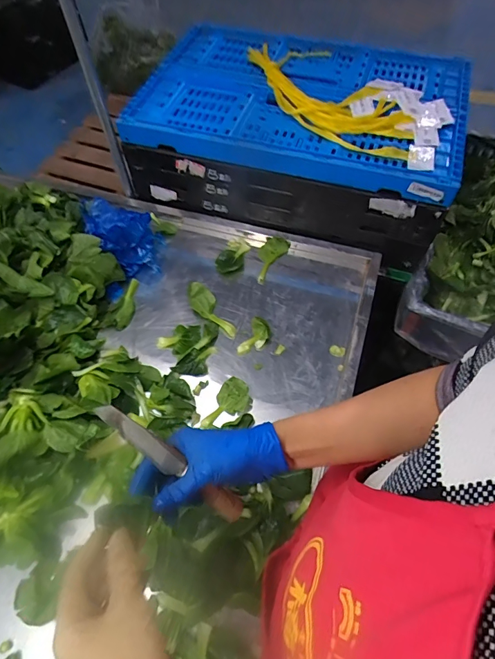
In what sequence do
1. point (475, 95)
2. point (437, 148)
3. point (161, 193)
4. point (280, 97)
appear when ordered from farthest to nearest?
point (475, 95), point (161, 193), point (280, 97), point (437, 148)

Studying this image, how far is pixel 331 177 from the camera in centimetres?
62.5

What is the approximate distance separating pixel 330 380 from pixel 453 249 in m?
0.39

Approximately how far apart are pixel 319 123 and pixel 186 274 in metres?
0.34

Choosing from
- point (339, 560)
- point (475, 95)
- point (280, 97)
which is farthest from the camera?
point (475, 95)

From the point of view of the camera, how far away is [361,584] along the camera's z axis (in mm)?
241

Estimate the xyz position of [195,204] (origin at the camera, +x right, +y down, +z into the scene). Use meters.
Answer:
(-0.101, -0.247, 0.769)

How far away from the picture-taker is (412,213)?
624 millimetres

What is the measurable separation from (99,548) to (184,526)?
204 millimetres

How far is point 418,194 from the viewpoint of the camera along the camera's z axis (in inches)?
23.52

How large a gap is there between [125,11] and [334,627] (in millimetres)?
2204

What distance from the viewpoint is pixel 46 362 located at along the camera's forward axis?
613 mm

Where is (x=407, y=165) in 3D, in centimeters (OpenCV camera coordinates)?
(24.4, -25.0, 59.5)

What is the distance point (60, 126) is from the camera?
193.8 centimetres

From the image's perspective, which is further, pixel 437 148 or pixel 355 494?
pixel 437 148

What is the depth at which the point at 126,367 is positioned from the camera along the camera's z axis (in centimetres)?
62.6

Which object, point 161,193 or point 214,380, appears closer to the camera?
point 214,380

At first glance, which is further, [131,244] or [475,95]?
[475,95]

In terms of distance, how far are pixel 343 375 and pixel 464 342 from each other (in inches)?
10.09

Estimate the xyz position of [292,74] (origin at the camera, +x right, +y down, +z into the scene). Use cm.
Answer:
(8.2, -46.1, 70.5)

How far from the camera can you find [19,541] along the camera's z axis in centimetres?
48.3

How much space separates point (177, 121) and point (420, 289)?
52.6cm

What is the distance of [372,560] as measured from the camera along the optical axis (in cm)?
23.8
